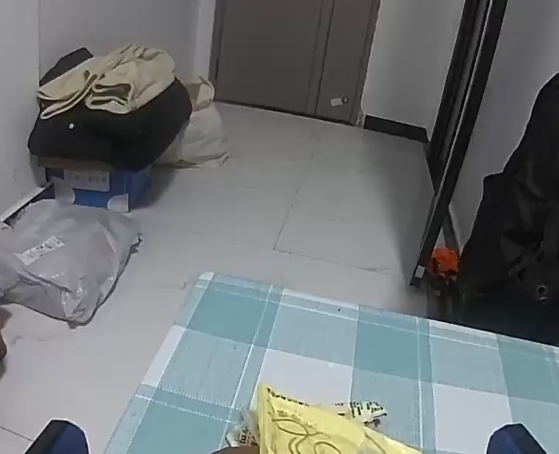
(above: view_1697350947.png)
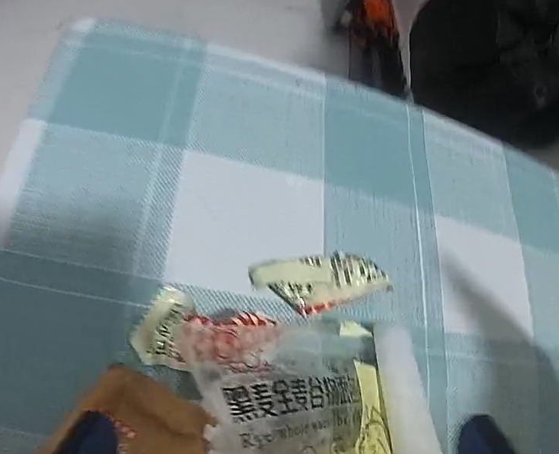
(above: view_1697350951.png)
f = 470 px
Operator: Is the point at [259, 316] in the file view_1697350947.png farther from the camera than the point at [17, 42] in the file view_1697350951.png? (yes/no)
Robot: no
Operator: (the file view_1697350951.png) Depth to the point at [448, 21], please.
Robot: 0.510 m
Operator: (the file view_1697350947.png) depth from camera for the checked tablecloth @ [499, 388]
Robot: 0.370 m
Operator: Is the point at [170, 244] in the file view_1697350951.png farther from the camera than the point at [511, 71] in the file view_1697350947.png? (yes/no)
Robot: no
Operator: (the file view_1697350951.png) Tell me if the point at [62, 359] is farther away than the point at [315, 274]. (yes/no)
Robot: no
